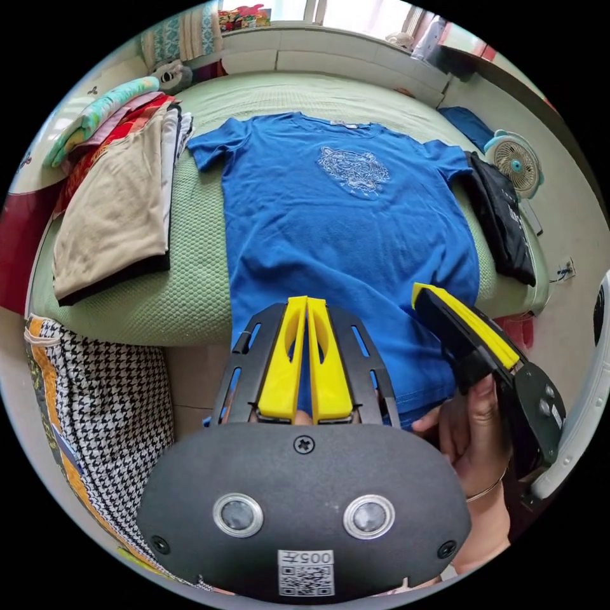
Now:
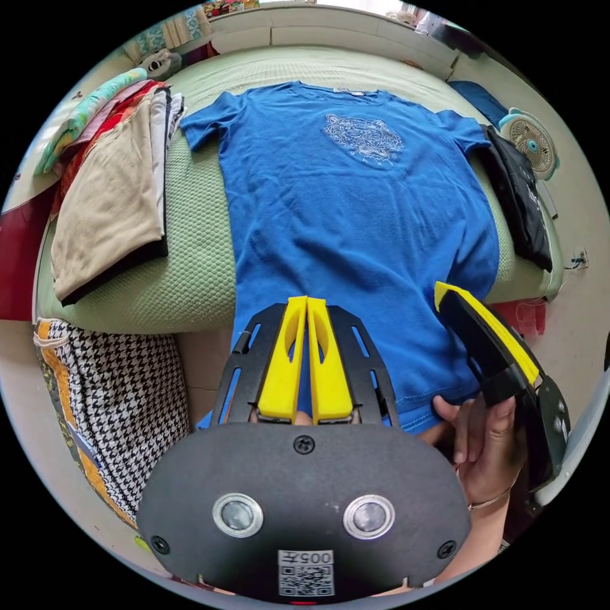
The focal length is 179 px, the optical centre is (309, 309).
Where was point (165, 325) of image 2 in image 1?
[160, 337]
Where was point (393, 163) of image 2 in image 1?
[378, 194]
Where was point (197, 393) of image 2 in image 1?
[184, 412]
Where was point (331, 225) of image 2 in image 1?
[317, 252]
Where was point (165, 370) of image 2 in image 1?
[153, 385]
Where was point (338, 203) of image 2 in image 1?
[327, 231]
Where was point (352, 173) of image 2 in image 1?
[340, 203]
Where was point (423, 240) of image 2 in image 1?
[404, 263]
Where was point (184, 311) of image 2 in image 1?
[181, 324]
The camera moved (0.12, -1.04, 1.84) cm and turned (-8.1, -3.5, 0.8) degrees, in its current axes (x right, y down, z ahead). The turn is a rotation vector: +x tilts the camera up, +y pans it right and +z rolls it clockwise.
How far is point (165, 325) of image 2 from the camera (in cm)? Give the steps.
Match in image 1: (160, 337)
Lens distortion: too large to triangulate
Estimated depth ≈ 22.0 cm
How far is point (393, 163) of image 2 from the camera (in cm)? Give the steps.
Match in image 1: (378, 194)
Lens distortion: too large to triangulate
Estimated depth ≈ 20.2 cm
